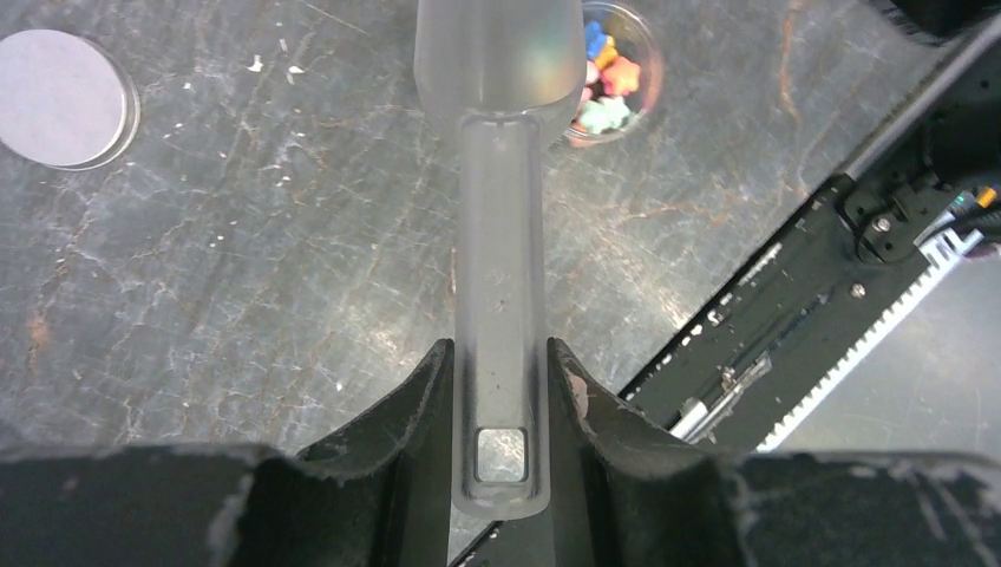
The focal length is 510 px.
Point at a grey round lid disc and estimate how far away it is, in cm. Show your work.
Pixel: (67, 95)
Edges: (69, 34), (69, 168)
Apparent span = 168 - 34 = 134 px
Physical span ~ 8.1 cm
Distance from the camera = focal length * physical span / apparent span = 510 * 8.1 / 134 = 30.8 cm
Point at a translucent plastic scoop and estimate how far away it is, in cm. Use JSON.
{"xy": [498, 62], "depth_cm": 15.6}
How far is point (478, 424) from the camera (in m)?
0.124
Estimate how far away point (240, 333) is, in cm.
35.9
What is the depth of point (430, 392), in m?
0.102
